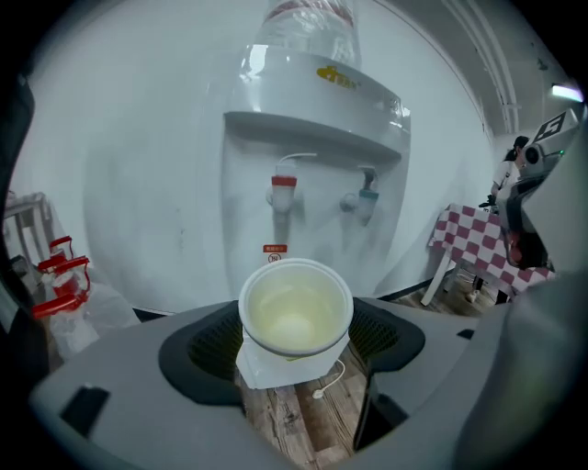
Question: Check whether the distance from the camera to the red tap at (283, 191) exceeds 6 cm.
Options: Yes | No
Answer: Yes

Question: The blue tap at (365, 198) or the cup at (297, 316): which one is farther away from the camera?
Options: the blue tap | the cup
Answer: the blue tap

Question: Guess how far point (400, 279) is from the lens.
Options: 48 cm | 76 cm
Answer: 76 cm

Question: Please tell me whether point (318, 199) or point (356, 318) is farther from the camera.
Options: point (356, 318) | point (318, 199)
Answer: point (318, 199)

Question: Need depth of point (264, 256) from the camera.
Options: 35 cm | 10 cm | 19 cm | 6 cm
Answer: 19 cm

Question: I'd like the distance from the camera to point (233, 228).
Options: 17 cm | 52 cm | 29 cm
Answer: 17 cm

